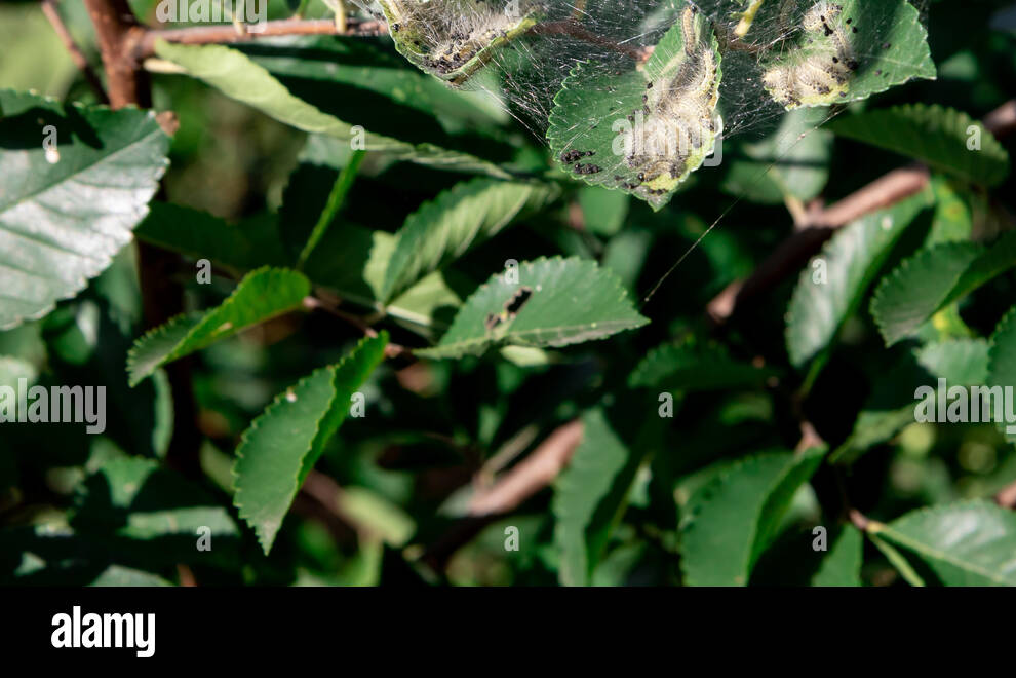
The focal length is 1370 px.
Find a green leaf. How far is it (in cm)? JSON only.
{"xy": [298, 110], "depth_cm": 29.0}
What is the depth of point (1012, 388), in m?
0.287
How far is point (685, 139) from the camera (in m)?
0.223
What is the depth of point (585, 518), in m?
0.318
